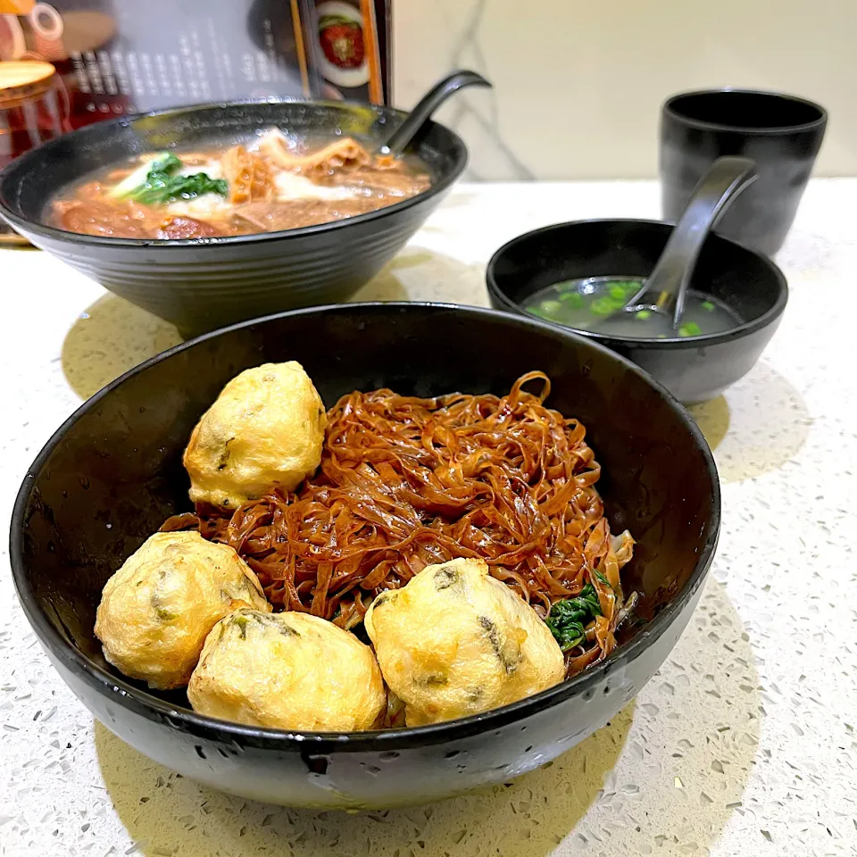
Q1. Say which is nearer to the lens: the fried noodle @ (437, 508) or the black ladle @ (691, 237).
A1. The fried noodle

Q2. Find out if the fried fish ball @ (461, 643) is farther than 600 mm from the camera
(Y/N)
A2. N

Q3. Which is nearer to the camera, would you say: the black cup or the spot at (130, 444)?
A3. The spot at (130, 444)

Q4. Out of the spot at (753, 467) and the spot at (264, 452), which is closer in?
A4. The spot at (264, 452)

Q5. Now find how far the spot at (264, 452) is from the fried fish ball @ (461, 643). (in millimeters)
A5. 95 mm

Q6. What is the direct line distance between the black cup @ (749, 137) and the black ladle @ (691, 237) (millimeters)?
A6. 70 mm

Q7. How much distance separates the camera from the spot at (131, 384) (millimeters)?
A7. 340 mm

